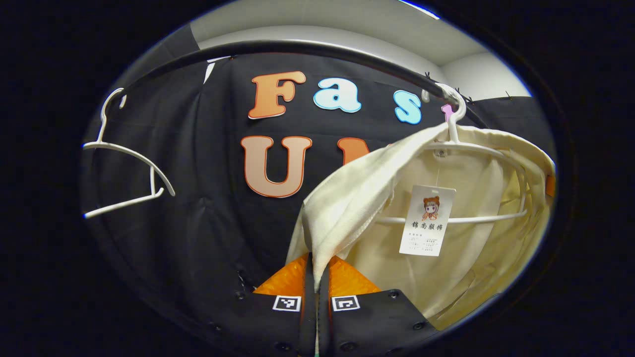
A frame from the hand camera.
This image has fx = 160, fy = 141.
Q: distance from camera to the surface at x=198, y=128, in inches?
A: Close to 25.3 in.
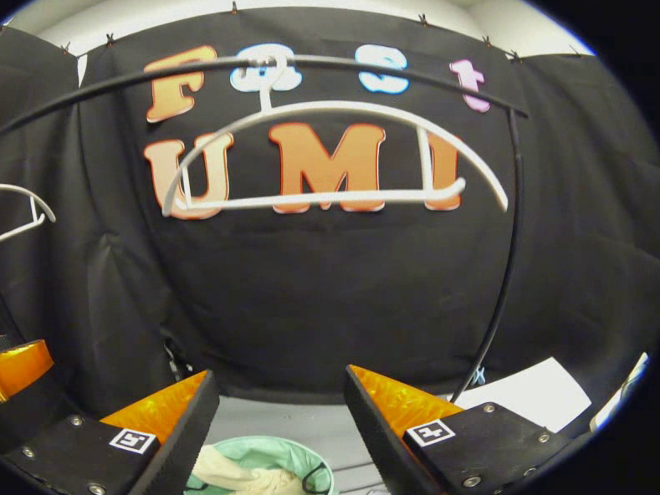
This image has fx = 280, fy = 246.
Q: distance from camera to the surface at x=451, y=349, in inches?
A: Close to 48.3 in.
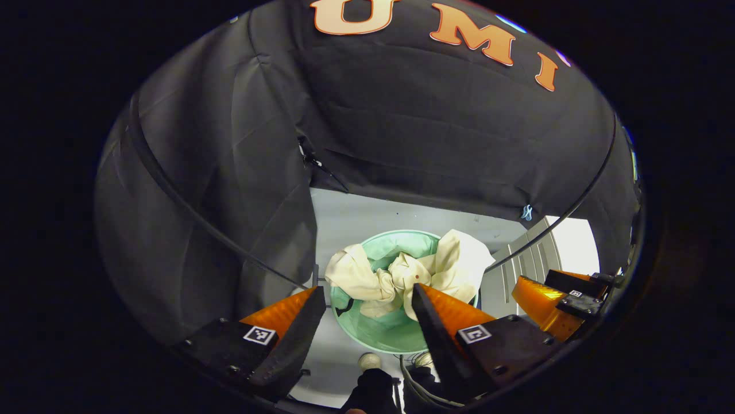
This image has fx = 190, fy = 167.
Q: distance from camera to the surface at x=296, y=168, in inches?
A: Close to 35.5 in.
